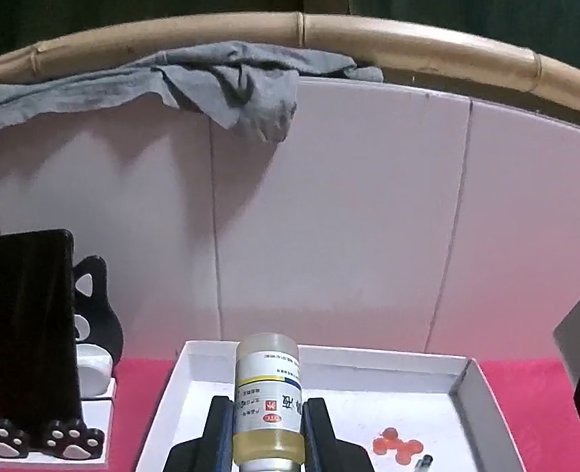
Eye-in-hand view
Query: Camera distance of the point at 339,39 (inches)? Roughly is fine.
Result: 12 inches.
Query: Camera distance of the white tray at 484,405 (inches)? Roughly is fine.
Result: 11 inches.
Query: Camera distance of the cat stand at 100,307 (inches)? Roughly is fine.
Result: 11 inches.
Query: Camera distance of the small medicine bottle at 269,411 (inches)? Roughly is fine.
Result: 4 inches.
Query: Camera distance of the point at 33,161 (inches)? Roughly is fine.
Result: 11 inches.
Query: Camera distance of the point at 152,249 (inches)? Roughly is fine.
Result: 12 inches.
